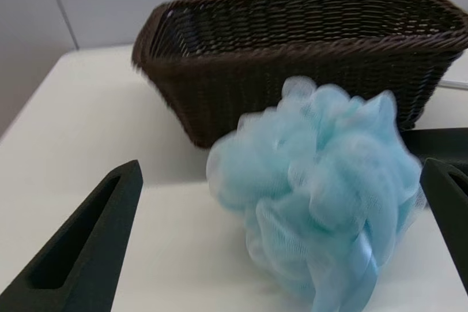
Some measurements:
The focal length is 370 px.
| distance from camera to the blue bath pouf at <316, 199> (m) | 0.211 |
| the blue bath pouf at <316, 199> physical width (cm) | 12.3 |
